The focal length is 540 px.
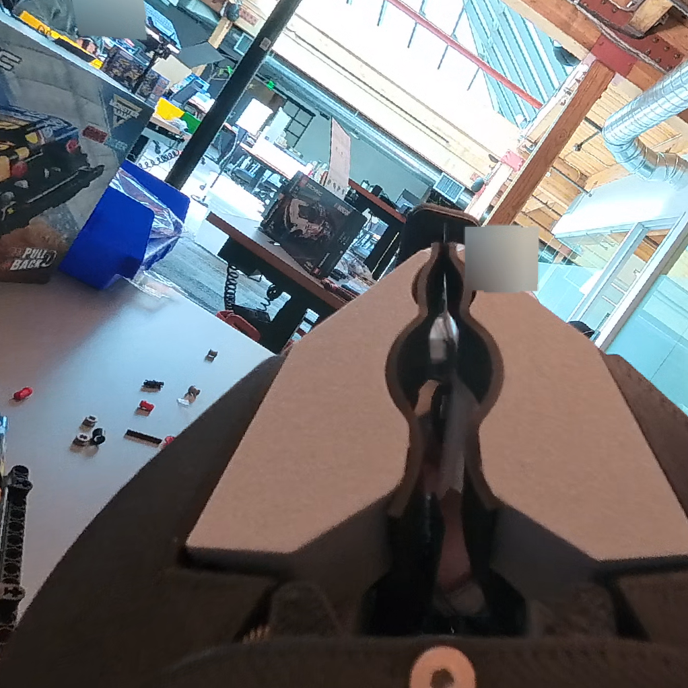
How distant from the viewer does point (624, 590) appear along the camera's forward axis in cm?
5.7

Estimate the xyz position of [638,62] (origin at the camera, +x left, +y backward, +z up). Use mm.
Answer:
(-2285, -3656, 2177)

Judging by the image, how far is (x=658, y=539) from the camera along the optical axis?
6.1 cm

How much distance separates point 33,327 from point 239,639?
0.474 m

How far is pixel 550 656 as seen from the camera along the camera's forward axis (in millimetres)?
50

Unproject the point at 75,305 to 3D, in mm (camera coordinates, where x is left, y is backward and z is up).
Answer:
(233, -555, 40)

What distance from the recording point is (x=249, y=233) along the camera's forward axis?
5.966 ft

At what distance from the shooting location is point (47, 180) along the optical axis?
479mm

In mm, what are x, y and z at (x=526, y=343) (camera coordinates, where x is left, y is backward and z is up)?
(-34, -93, 0)

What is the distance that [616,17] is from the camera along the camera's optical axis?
359.7cm

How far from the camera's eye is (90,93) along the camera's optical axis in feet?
1.490

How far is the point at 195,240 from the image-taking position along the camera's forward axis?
436.3 cm

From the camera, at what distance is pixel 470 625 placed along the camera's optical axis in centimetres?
20.3
